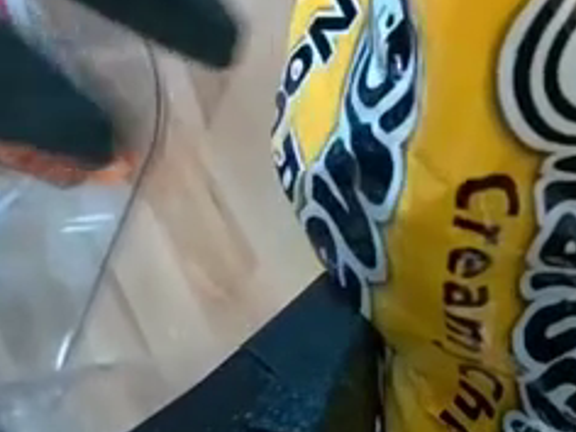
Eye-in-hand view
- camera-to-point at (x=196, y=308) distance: 29 centimeters
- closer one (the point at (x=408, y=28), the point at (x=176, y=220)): the point at (x=408, y=28)
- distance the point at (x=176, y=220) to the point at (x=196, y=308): 3 centimeters
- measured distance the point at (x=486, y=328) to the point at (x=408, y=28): 3 centimeters
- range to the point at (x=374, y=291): 8 centimeters
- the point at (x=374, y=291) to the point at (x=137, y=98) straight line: 25 centimeters
